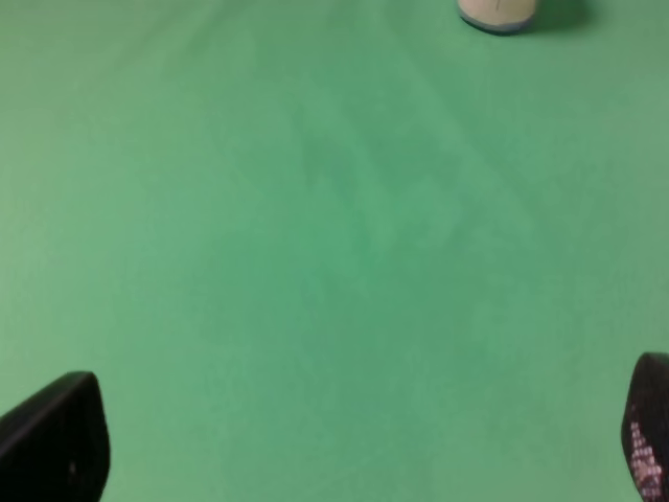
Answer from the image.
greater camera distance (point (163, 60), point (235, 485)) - Point (163, 60).
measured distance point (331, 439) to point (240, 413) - 5.2 centimeters.
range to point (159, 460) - 33.8 centimeters.
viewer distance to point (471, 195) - 42.3 centimeters.
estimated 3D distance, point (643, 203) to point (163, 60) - 36.0 centimeters.
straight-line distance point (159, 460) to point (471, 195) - 25.1 centimeters.
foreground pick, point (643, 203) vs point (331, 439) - Point (331, 439).
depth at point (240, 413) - 35.0 centimeters.
